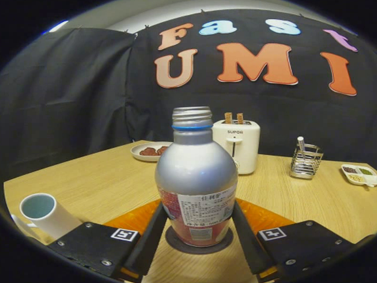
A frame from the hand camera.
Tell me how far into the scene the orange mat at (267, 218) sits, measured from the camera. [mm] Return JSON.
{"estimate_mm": 94}

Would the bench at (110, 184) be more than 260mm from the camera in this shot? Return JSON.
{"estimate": true}

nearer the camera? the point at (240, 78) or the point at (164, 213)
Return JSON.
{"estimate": "point at (164, 213)"}

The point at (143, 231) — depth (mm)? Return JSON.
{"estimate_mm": 85}

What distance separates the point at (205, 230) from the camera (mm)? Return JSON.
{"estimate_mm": 114}

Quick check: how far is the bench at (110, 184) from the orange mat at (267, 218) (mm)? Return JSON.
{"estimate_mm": 416}

